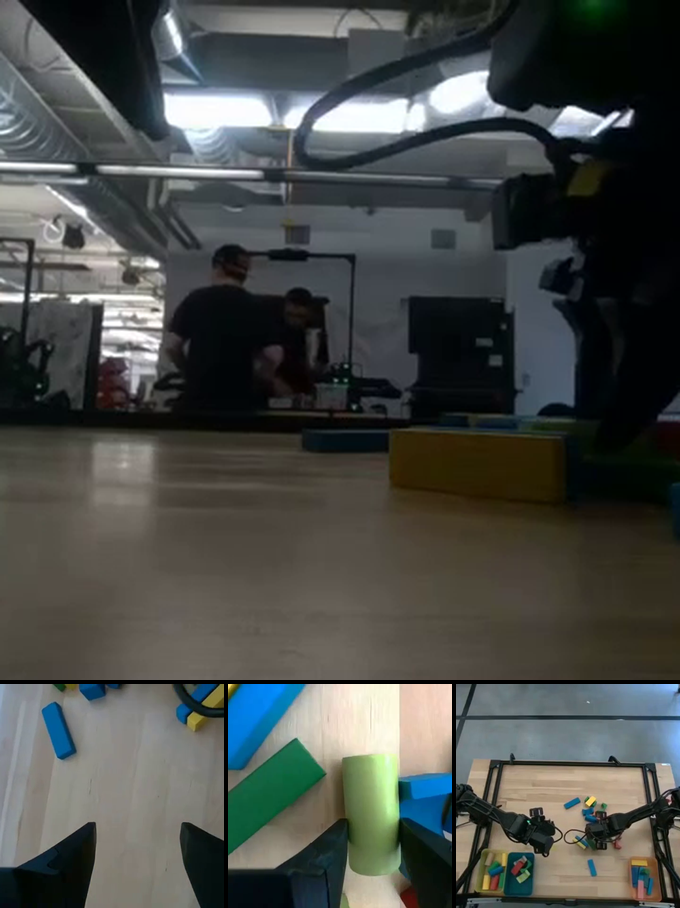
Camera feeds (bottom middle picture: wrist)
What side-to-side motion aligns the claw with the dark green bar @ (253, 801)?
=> 57 mm left or so.
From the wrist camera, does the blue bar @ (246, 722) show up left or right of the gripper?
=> The blue bar @ (246, 722)? left.
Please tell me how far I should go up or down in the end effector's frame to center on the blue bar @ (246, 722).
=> The blue bar @ (246, 722) is 55 mm up.
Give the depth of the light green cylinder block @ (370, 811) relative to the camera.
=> That's 94 mm.
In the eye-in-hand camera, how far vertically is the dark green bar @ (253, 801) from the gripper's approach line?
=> That's 20 mm up, gripper frame.
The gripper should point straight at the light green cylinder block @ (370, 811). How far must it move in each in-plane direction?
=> Approximately 2 mm left and 16 mm up.
